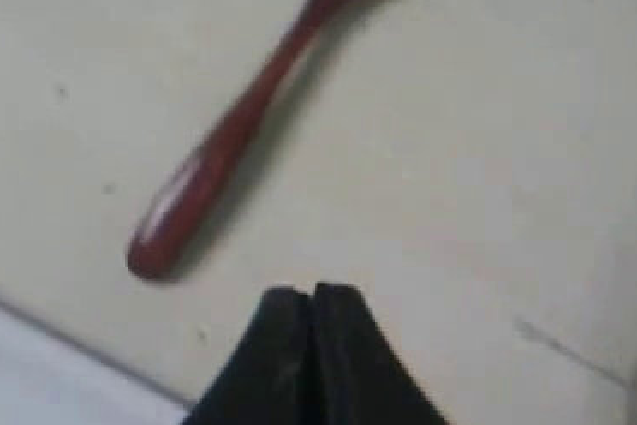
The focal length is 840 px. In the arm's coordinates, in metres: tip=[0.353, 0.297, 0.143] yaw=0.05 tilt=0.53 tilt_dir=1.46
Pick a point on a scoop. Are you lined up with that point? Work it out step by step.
Scoop: at (286, 64)
Where the gripper would land: (258, 301)
Offset right in the picture ~ 0.008 m
Offset up in the picture ~ 0.080 m
Picture right, in the arm's axes = (cos(yaw), sin(yaw)) = (cos(0.05), sin(0.05)) = (0.999, 0.050)
Picture up, in the arm's axes = (-sin(yaw), cos(yaw)) = (-0.050, 0.999)
Move = offset right * picture right + offset up * picture up = 0.008 * (0.999, 0.050) + 0.080 * (-0.050, 0.999) = (0.004, 0.080) m
Target = tip + move = (0.353, 0.297) + (0.004, 0.080) = (0.357, 0.377) m
Distance to move = sqrt(0.004**2 + 0.080**2) = 0.080 m
Lined up (within 0.02 m)? 0.080 >= 0.02, so no
